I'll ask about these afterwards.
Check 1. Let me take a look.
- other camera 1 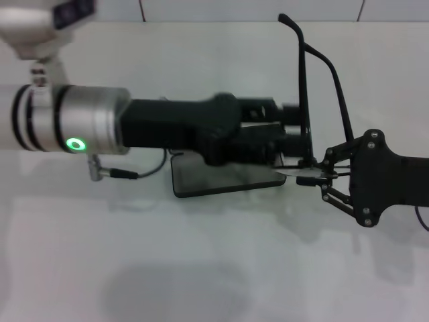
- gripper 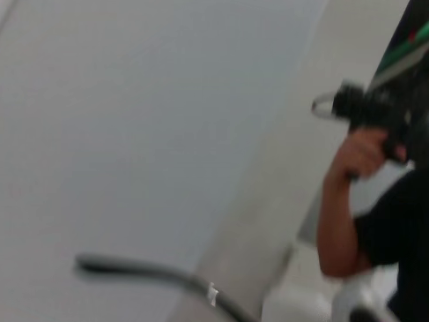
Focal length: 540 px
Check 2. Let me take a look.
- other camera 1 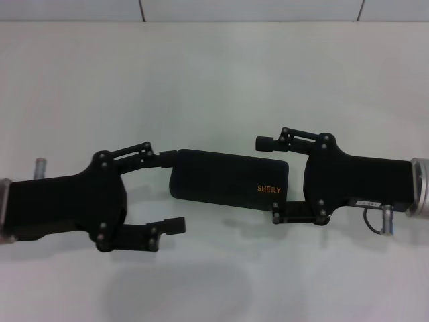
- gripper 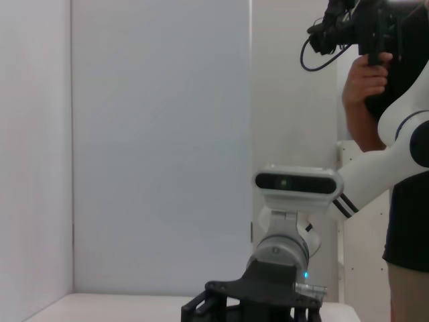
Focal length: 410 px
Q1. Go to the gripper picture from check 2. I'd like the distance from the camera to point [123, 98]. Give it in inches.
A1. 33.7 in

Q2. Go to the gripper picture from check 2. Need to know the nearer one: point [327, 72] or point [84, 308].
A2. point [84, 308]

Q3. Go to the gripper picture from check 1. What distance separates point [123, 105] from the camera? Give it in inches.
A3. 28.2 in

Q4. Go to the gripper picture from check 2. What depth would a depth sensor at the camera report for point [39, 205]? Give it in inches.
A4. 29.9 in

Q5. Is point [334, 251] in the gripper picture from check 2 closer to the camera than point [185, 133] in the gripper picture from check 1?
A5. no

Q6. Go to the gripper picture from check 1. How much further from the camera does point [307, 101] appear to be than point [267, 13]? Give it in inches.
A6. 28.1 in

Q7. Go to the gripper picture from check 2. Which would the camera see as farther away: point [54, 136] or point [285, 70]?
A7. point [285, 70]

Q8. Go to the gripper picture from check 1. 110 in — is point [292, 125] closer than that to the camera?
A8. yes

